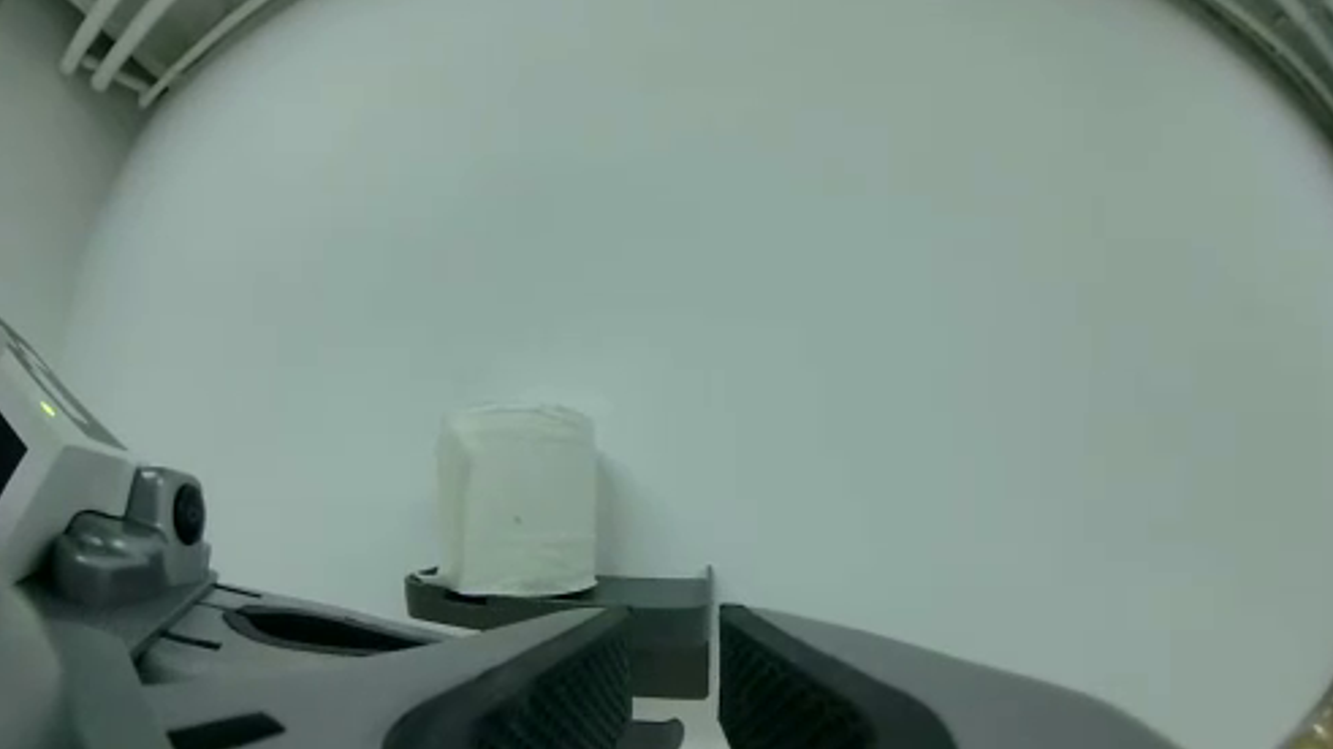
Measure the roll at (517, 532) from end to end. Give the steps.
True size ~ 9.8 cm
Endpoints: (517, 405), (517, 601)
Apparent size = 601 - 405 = 196 px
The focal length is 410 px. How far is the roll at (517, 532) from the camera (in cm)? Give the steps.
Distance = focal length * true size / apparent size = 410 * 9.8 / 196 = 20.5 cm
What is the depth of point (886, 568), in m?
0.255
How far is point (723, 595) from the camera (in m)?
0.262
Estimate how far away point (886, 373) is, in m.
0.280
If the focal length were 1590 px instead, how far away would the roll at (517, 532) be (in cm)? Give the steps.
Distance = focal length * true size / apparent size = 1590 * 9.8 / 196 = 79.5 cm
